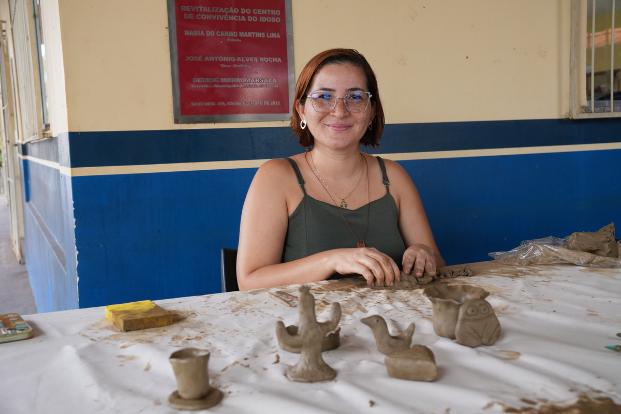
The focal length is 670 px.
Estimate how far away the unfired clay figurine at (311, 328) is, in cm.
81.8
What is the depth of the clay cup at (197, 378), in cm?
75.2
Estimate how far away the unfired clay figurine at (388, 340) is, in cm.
90.5
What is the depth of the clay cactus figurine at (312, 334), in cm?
81.8
